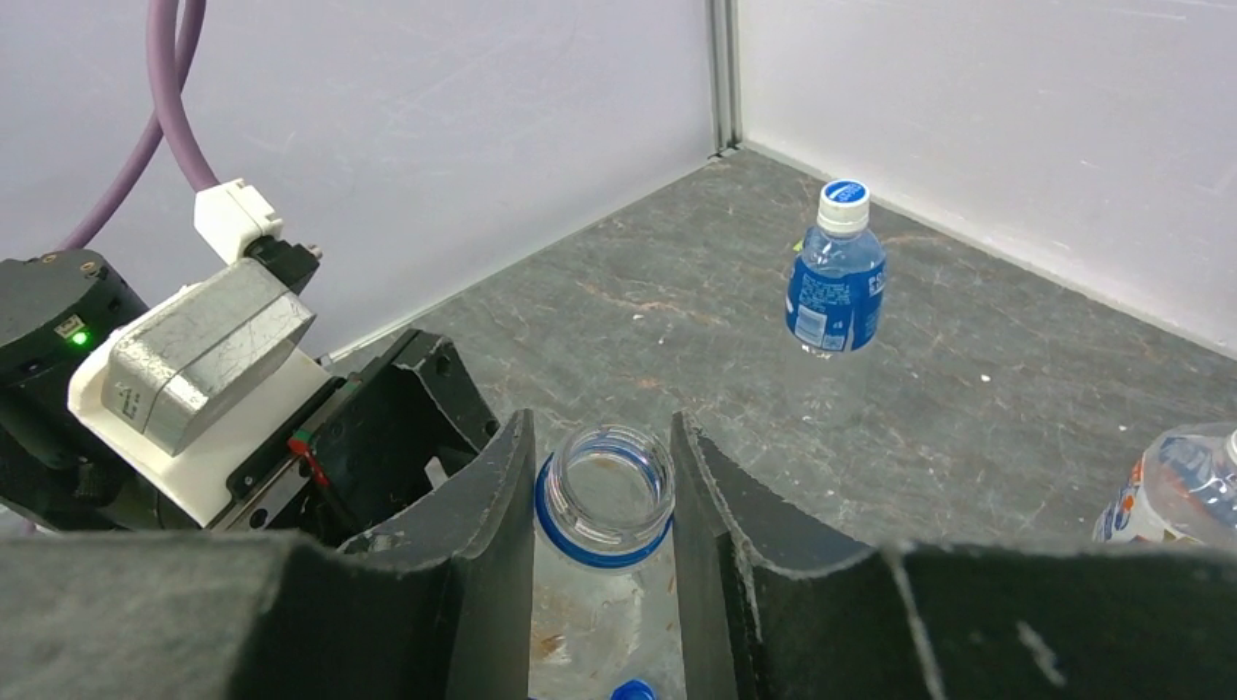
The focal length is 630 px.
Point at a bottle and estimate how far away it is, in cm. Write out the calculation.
Pixel: (835, 290)
Edges: (787, 295), (879, 309)
Apparent size = sqrt((879 - 787)**2 + (309 - 295)**2) = 93 px
True size ~ 6.2 cm
Distance from the camera = focal length * true size / apparent size = 630 * 6.2 / 93 = 42.0 cm
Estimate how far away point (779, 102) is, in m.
0.83
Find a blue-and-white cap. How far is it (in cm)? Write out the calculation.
Pixel: (843, 196)
Edges: (843, 180), (843, 235)
Apparent size = 235 - 180 = 55 px
True size ~ 3.4 cm
Distance from the camera = focal length * true size / apparent size = 630 * 3.4 / 55 = 38.9 cm
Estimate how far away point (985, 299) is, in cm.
59.3
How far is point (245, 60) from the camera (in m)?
0.57
